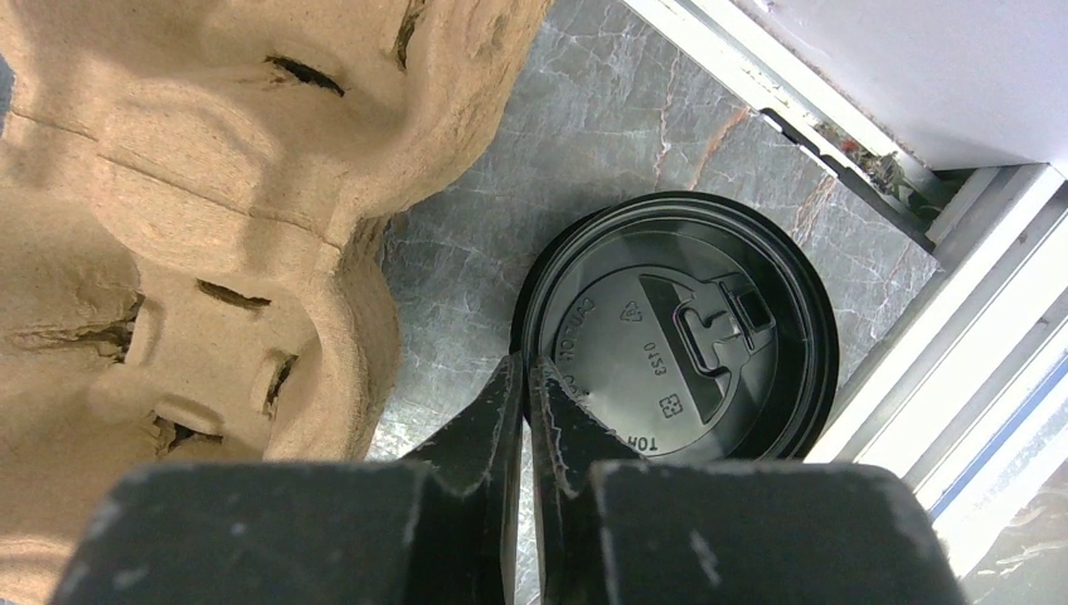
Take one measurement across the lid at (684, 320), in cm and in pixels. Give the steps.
Actual size ≈ 9.5 cm
Edges: (572, 226), (818, 432)
Apparent size = √((818 − 572)² + (432 − 226)²) = 321 px
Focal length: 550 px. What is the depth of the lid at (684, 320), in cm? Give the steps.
Distance from the camera = focal length × actual size / apparent size = 550 × 9.5 / 321 = 16.3 cm
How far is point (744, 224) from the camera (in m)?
0.16
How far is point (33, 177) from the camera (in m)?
0.11
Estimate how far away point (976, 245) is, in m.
0.20
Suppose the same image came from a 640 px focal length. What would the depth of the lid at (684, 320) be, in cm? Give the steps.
Distance from the camera = focal length × actual size / apparent size = 640 × 9.5 / 321 = 18.9 cm
